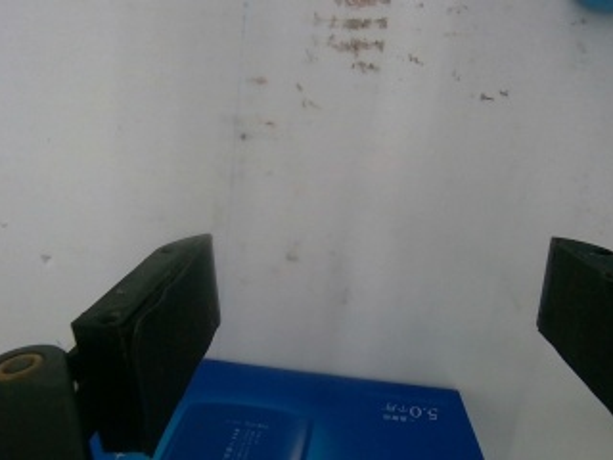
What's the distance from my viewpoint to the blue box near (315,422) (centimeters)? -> 22.3 cm
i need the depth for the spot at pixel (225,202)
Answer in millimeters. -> 252 mm
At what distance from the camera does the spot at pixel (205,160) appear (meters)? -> 0.247 m
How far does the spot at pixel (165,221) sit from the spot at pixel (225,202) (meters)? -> 0.039 m
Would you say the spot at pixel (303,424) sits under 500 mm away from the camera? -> yes
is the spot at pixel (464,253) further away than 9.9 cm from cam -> yes
